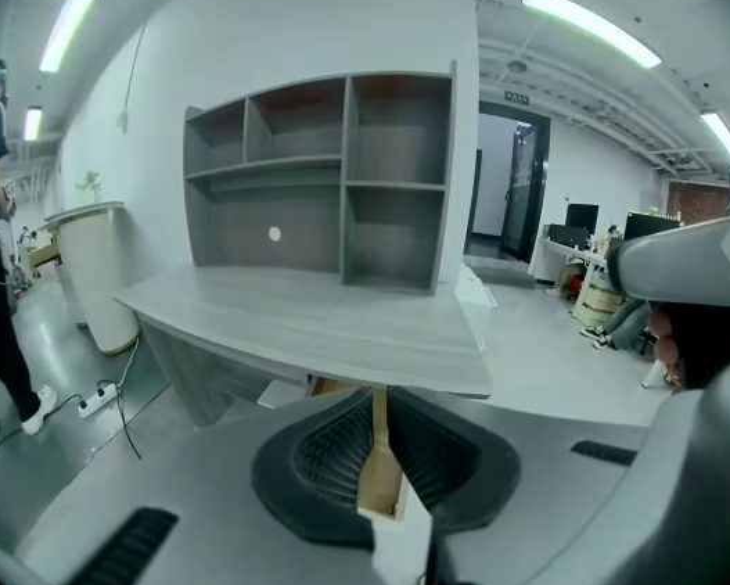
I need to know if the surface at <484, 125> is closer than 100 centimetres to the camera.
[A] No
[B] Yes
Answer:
[A]
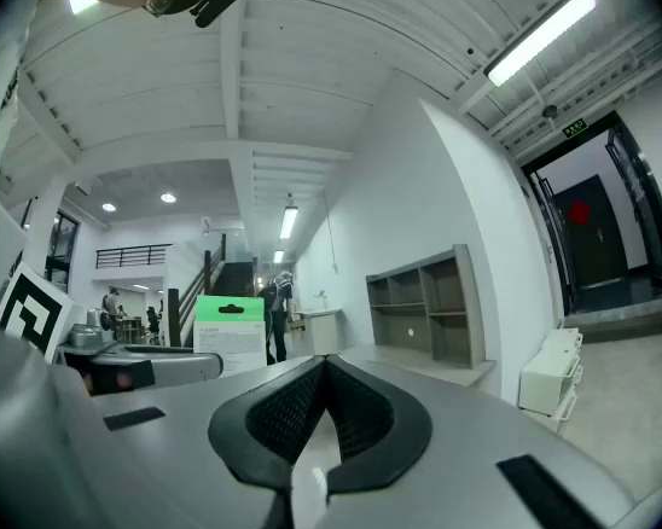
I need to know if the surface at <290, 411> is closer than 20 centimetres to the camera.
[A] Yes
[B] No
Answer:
[A]
